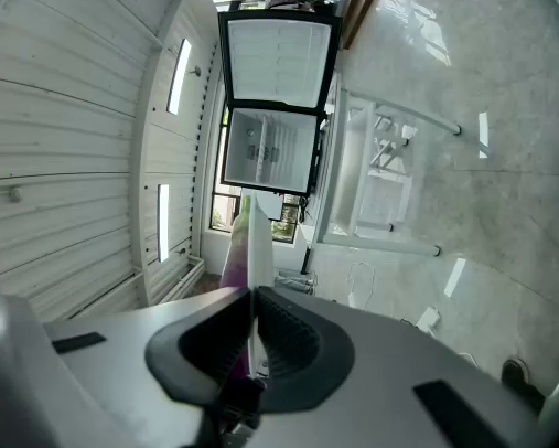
line length the surface at <223, 135> to the surface at <149, 258> (meters)	3.1
Euclidean the surface at <388, 149>–the surface at <142, 234> (meters)	3.1
the surface at <142, 234> range from camera (meters)	1.9
